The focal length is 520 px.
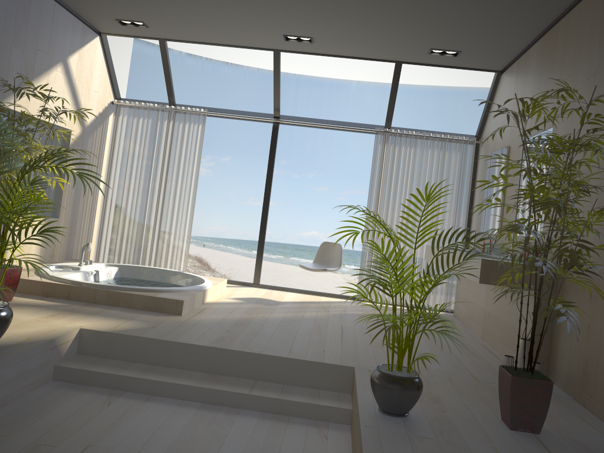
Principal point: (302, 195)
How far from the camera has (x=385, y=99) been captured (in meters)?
16.6

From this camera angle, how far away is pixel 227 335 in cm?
378

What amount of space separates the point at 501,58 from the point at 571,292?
2771 mm

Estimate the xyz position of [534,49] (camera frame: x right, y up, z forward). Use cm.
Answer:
(210, 131, 472)

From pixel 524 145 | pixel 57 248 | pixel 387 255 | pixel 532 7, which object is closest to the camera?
pixel 524 145

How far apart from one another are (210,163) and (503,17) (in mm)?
12826

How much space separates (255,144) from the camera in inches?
656

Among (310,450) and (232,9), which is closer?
(310,450)

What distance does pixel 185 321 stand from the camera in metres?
4.07

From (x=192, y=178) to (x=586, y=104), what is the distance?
4.37 m

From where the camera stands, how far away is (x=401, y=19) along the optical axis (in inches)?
181

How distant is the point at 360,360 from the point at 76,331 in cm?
189

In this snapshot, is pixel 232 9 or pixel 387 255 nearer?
pixel 232 9

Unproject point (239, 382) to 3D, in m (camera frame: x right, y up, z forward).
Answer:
(-0.40, -1.18, 3.29)

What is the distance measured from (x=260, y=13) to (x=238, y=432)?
362 centimetres

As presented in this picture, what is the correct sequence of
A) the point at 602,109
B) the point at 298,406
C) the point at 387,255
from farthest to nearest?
the point at 387,255 → the point at 602,109 → the point at 298,406

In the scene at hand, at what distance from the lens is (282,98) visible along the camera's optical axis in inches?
663

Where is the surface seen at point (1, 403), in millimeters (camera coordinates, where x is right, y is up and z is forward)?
(-1561, -1084, 2713)

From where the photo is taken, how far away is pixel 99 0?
5044 millimetres

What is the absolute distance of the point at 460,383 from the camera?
326cm

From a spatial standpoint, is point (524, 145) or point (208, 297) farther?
point (208, 297)

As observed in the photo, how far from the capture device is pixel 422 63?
18.8 ft

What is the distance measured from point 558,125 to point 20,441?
3.96 m
